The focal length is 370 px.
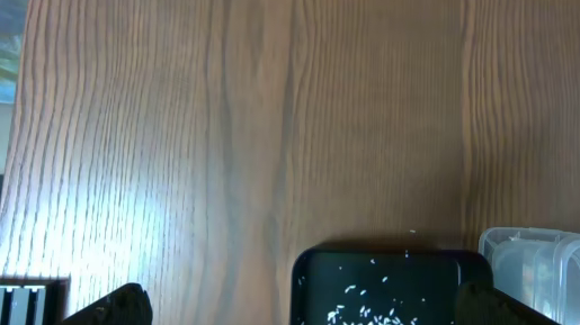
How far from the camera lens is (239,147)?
36.7cm

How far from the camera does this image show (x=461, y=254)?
0.367 metres

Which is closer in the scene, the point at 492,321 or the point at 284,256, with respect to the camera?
the point at 492,321

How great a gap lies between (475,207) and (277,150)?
21.9 centimetres

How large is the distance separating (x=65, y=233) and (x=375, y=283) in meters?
0.300

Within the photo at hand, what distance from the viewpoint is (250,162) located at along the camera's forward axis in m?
0.366

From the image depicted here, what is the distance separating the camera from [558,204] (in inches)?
15.41

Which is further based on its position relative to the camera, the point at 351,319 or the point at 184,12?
the point at 184,12

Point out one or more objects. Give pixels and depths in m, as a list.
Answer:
- table (62, 228): 0.342 m

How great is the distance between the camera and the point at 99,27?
37.1cm

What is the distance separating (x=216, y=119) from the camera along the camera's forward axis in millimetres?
369

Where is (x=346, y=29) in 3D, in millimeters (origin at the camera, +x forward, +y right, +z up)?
(394, 61, 142)

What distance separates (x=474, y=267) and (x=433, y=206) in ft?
0.232

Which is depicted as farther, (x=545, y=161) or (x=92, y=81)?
(x=545, y=161)

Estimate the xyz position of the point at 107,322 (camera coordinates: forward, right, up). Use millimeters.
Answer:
(79, -40, -35)

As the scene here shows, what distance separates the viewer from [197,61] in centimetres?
37.5

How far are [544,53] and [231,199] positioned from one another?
39.0 cm

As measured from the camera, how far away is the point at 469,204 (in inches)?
15.03
